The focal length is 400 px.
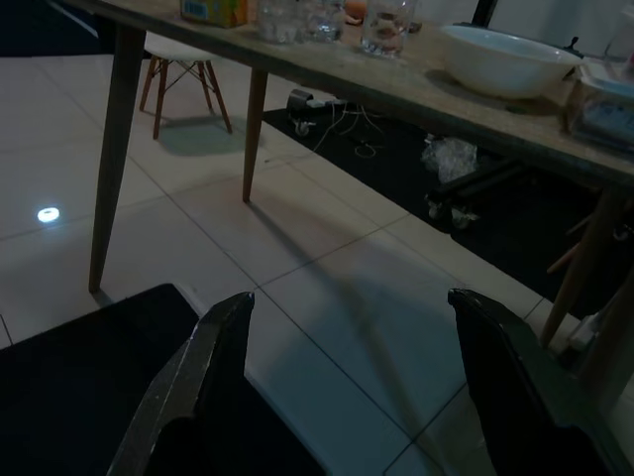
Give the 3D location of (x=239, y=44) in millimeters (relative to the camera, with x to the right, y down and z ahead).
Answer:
(-72, -174, 368)

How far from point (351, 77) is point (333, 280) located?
0.68 meters

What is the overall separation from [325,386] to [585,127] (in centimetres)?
61.7

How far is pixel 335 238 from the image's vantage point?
109.9 centimetres

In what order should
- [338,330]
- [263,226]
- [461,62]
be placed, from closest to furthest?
[461,62], [338,330], [263,226]

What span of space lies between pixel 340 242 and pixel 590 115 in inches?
32.56

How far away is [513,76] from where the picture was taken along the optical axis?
32.2 centimetres

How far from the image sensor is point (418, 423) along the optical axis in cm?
73.0

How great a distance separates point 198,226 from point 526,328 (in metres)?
1.02

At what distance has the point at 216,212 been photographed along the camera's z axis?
1.10 m

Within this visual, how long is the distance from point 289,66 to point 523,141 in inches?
7.86

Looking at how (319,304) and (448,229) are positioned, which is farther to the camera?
(448,229)

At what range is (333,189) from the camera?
1299 mm

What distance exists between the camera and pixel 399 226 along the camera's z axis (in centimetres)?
119.9

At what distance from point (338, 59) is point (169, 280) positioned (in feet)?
2.19

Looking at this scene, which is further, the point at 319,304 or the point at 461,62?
the point at 319,304

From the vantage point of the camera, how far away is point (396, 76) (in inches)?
14.11

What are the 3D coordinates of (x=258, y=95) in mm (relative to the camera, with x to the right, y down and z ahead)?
(-134, -311, 905)

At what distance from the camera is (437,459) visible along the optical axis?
684 mm

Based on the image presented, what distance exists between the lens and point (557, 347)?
2.995 ft

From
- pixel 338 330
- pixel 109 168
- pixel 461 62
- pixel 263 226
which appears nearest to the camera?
pixel 461 62

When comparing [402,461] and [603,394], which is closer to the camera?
[603,394]

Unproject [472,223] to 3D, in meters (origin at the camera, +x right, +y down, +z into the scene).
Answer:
(0.487, -0.032, 1.266)
